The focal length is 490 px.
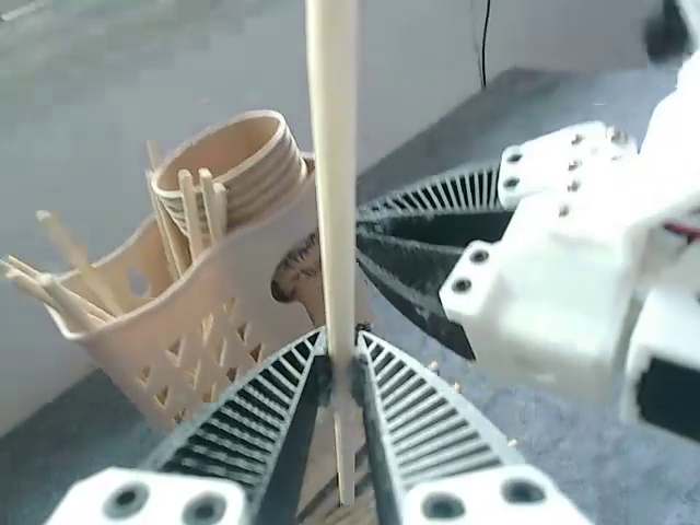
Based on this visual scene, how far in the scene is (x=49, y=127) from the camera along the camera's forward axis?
1.346 ft

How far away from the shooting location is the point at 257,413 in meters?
0.10

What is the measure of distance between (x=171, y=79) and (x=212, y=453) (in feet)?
1.46

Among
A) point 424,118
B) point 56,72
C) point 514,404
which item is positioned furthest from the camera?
point 424,118

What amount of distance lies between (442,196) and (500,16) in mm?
640

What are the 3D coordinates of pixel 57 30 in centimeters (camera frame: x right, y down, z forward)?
(-22.7, -17.9, 38.2)

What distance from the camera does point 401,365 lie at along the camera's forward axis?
0.361 ft

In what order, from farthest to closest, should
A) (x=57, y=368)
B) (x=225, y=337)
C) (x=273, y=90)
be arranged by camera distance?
(x=273, y=90)
(x=57, y=368)
(x=225, y=337)

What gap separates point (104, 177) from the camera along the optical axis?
44.6 cm

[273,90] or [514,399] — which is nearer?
[514,399]

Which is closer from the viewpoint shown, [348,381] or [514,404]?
[348,381]

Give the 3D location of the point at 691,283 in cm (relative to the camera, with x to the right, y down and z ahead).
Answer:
(7.5, 0.5, 10.9)

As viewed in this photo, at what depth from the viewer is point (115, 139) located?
44.3 cm

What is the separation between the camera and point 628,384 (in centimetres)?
11.5

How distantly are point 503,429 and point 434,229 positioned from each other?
0.17 m

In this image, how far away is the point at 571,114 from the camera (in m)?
0.56

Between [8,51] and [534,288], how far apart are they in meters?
0.42

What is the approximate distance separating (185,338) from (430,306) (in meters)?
0.12

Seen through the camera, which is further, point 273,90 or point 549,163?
point 273,90

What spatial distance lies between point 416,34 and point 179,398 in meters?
0.54

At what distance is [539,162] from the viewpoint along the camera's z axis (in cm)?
15.1

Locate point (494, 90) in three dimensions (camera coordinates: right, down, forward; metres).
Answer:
(0.203, -0.241, 0.695)

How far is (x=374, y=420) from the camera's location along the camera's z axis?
0.10m
